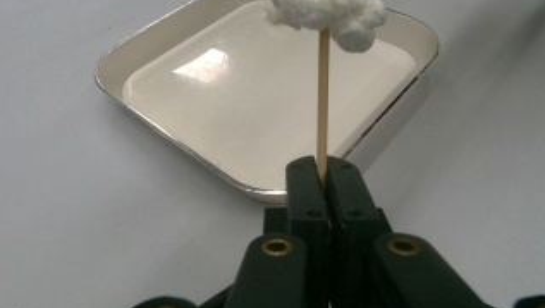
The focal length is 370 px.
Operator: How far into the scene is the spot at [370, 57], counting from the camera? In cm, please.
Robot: 22.4 cm
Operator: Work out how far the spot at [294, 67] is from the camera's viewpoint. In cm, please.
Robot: 22.2 cm
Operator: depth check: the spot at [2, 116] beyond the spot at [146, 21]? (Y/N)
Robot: N
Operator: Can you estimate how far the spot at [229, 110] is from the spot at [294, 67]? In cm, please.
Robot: 5.0 cm
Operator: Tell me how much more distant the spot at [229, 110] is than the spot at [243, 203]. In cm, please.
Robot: 3.6 cm
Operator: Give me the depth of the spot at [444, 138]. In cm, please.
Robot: 18.3 cm
